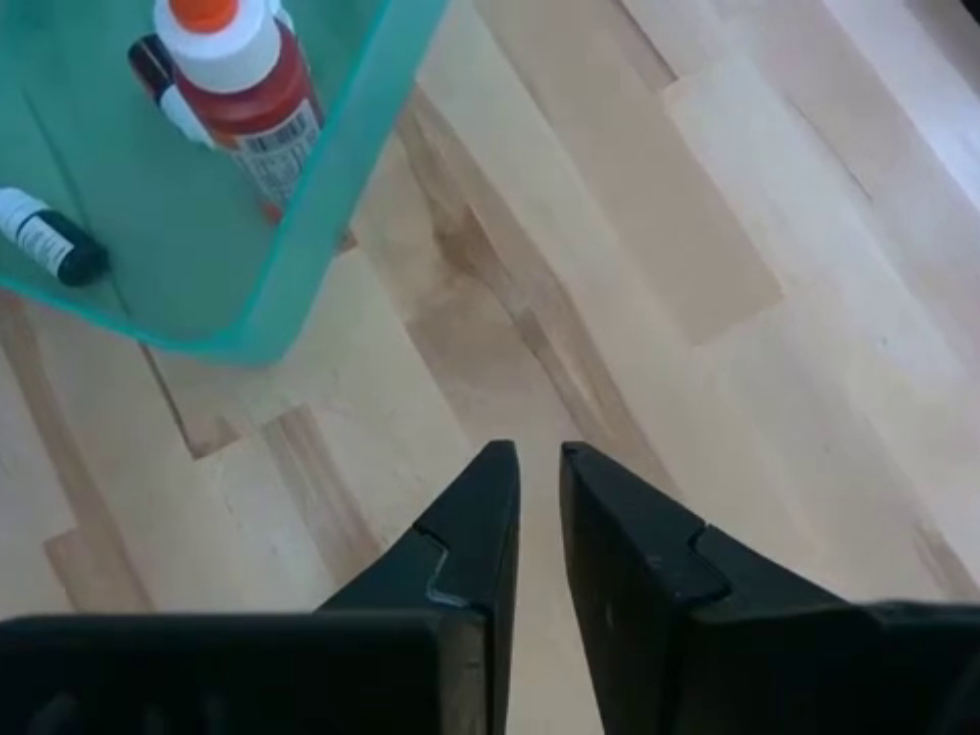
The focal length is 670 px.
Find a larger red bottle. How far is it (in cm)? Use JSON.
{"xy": [233, 47], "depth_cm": 15.8}
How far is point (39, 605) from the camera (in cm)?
22.3
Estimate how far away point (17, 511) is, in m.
0.23
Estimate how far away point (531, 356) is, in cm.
24.5
